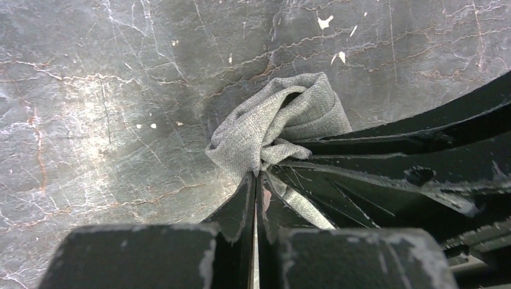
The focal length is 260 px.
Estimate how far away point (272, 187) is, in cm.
11.6
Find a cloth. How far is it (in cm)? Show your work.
Pixel: (293, 112)
Opposite edges: (216, 163), (334, 91)
Apparent size = sqrt((334 - 216)^2 + (163 - 91)^2) = 138 px
Actual size: about 7.5 cm
Depth = focal length * actual size / apparent size = 260 * 7.5 / 138 = 14.1 cm
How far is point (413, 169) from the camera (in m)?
0.097
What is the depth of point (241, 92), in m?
0.153
